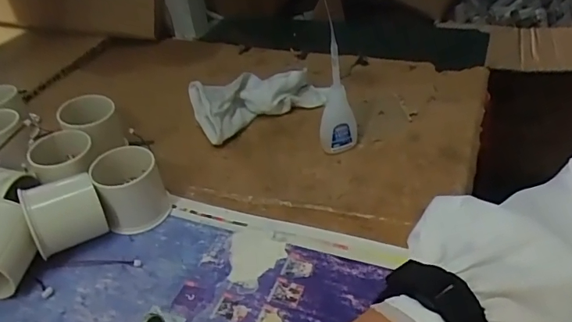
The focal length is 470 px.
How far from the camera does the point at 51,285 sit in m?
0.346

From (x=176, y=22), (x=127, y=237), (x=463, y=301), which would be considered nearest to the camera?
(x=463, y=301)

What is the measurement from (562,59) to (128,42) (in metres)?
0.925

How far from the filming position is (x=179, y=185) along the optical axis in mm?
426

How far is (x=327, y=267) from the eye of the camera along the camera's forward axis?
0.340 meters

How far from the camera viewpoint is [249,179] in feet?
1.395

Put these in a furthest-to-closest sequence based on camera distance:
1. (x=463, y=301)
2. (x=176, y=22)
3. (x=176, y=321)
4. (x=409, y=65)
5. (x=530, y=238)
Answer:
(x=176, y=22) → (x=409, y=65) → (x=176, y=321) → (x=530, y=238) → (x=463, y=301)

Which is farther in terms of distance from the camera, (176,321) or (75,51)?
(75,51)

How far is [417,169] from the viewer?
16.60 inches

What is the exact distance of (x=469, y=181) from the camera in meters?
0.410

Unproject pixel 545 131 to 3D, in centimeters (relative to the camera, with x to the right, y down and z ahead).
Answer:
(72.2, -8.1, 131.6)

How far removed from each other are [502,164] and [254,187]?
46.50 inches

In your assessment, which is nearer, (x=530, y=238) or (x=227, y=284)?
(x=530, y=238)

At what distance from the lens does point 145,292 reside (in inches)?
13.22

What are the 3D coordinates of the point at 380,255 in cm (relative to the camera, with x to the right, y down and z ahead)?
(6.8, 6.9, 34.5)

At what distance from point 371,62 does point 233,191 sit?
0.898ft

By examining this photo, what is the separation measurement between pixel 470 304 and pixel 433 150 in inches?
8.88

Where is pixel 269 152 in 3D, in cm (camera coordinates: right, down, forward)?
(-1.6, -0.8, 46.1)

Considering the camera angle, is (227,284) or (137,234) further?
(137,234)

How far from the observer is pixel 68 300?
1.102 feet

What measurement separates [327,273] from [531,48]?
100.8 centimetres

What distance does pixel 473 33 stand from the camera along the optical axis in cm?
66.7

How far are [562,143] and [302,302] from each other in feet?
4.315
